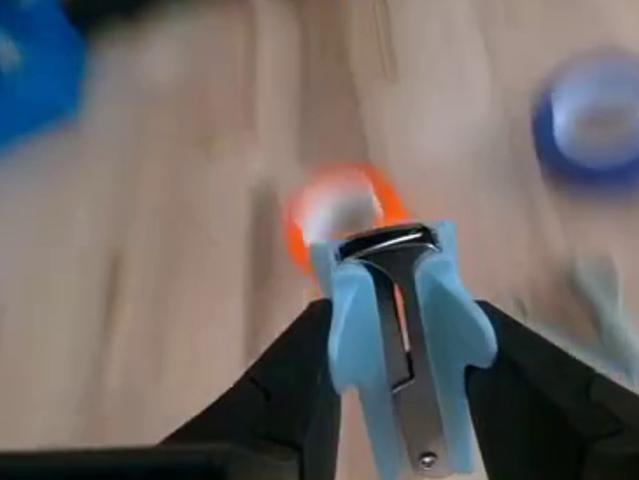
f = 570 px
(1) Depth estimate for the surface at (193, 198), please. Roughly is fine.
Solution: 0.37m
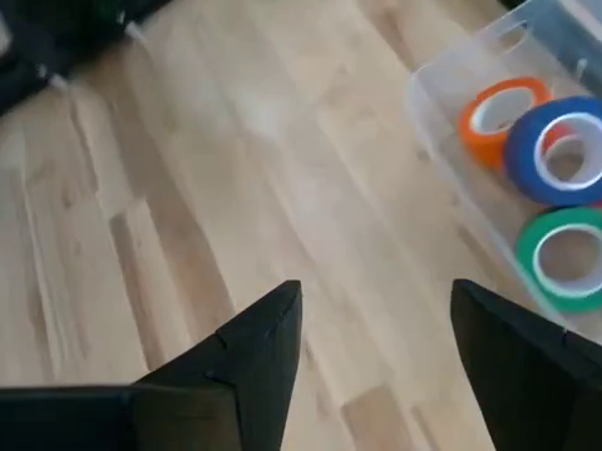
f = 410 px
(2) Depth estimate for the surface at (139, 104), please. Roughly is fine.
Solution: 0.45m
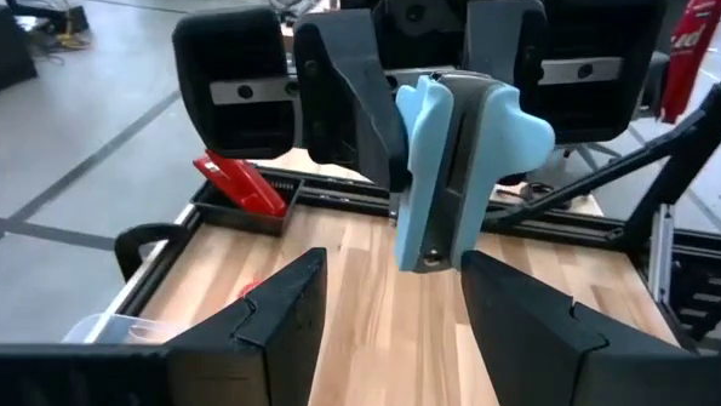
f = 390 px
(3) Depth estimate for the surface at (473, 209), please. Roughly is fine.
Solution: 0.10m
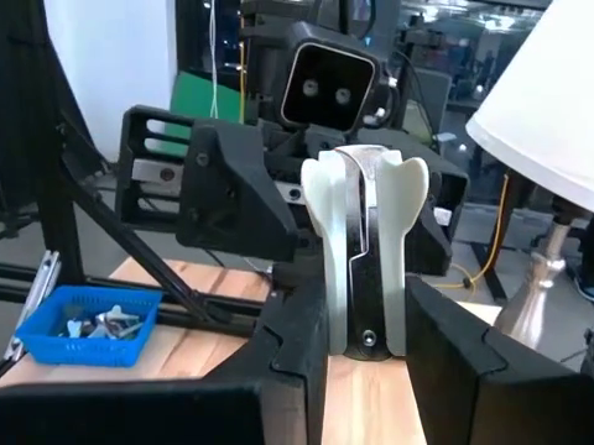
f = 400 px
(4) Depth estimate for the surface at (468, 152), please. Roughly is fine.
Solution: 3.59m
